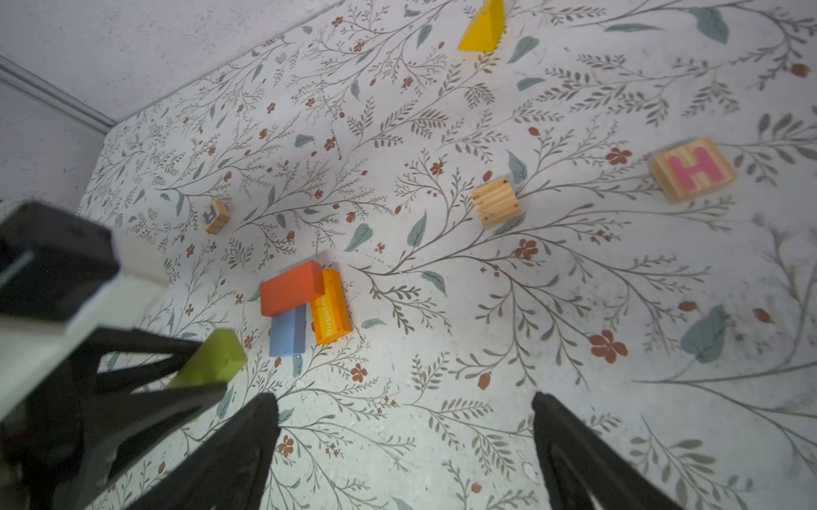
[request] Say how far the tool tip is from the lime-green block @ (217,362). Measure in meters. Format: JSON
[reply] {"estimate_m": 0.166}
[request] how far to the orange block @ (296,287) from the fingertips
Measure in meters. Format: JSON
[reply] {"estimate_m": 0.186}
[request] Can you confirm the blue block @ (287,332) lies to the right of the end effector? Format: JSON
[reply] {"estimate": false}
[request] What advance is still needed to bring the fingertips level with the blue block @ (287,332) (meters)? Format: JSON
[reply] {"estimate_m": 0.140}
